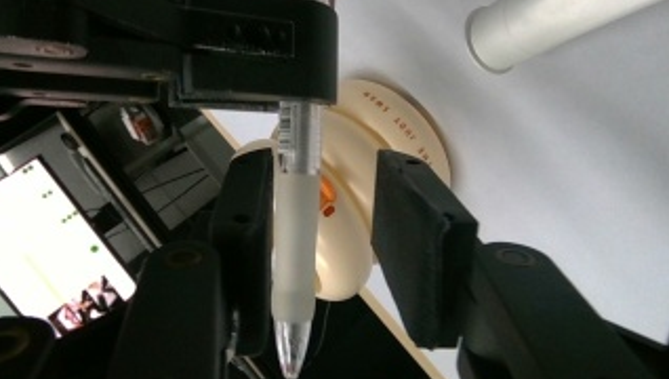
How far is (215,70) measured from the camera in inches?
3.64

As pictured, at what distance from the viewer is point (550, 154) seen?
0.690ft

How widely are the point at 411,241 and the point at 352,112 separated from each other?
16.4 cm

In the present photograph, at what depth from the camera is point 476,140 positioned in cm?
23.9

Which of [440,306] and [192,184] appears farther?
[192,184]

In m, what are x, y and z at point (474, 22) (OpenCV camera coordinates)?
(0.052, -0.063, 0.175)

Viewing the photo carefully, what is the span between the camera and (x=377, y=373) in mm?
1775

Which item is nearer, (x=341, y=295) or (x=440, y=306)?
(x=440, y=306)

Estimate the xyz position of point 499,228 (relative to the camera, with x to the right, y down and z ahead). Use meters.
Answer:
(0.092, 0.022, 0.266)

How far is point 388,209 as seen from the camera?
105 mm

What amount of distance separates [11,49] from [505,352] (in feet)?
0.284

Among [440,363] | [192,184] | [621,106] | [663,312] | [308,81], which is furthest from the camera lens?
[192,184]

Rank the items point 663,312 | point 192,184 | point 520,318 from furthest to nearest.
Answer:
point 192,184
point 663,312
point 520,318

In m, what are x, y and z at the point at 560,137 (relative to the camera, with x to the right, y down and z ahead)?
(0.095, -0.022, 0.201)

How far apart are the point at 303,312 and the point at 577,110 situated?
138 mm

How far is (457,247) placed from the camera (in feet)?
0.264

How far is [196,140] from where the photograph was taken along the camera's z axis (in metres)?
1.797

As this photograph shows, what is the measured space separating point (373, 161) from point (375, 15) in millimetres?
75

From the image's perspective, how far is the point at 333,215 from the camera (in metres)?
0.218

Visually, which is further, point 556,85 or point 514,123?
point 514,123

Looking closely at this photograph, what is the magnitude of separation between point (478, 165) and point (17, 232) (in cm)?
142.3

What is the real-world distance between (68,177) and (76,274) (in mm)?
321

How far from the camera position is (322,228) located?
0.216m
